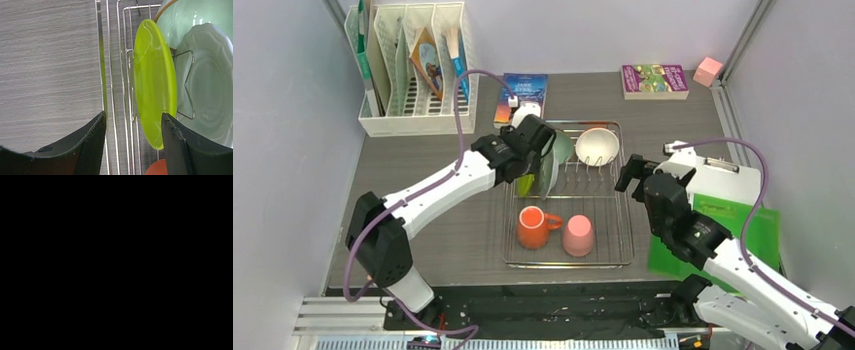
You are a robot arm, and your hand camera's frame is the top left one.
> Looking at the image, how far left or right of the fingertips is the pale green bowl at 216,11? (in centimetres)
right by 9.4 cm
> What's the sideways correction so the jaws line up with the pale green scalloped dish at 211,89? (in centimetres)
right by 7.7 cm
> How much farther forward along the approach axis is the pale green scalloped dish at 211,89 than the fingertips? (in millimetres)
about 38 mm
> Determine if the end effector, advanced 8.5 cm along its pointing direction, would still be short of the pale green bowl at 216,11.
yes
